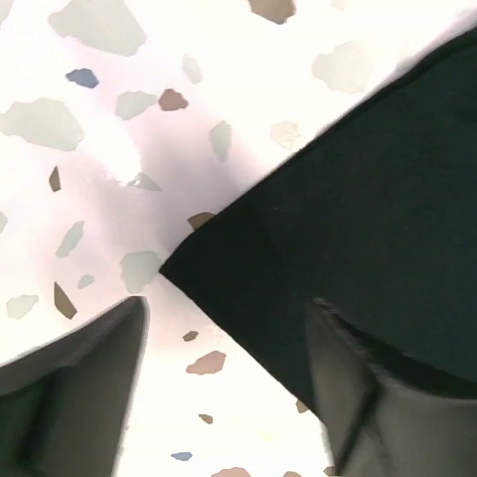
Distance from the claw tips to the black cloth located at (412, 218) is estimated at 9cm.
